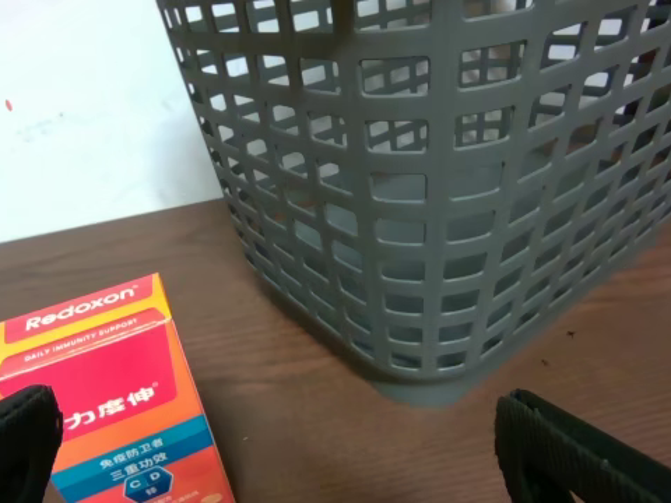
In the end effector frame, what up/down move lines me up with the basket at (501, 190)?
That's 17mm up, gripper frame.
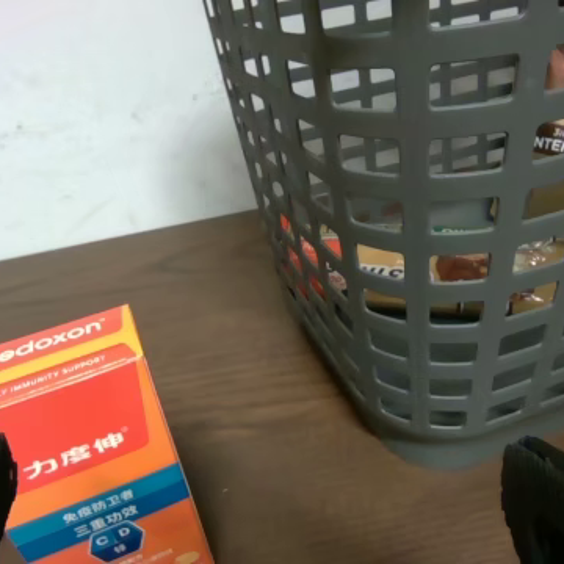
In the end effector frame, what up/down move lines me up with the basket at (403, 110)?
That's 51mm up, gripper frame.
